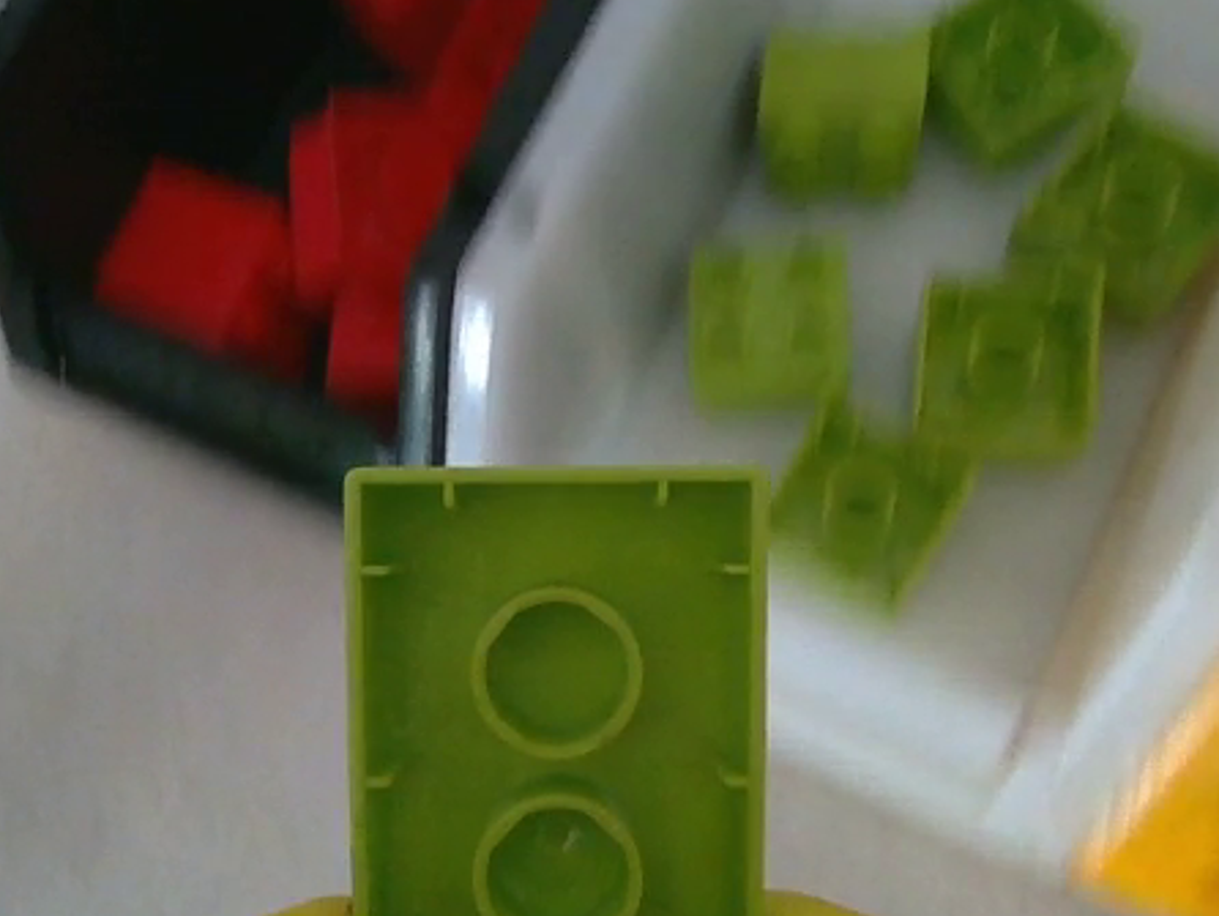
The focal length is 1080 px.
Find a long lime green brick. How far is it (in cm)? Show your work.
Position in the image: (556, 627)
Edges: (353, 836), (761, 836)
Apparent size = 761 - 353 = 408 px
True size ~ 3.2 cm
Distance = focal length * true size / apparent size = 1080 * 3.2 / 408 = 8.5 cm
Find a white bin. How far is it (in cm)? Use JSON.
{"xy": [1004, 709], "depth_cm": 16.8}
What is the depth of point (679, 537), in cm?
8.5
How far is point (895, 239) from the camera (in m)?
0.233
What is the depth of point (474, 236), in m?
0.171
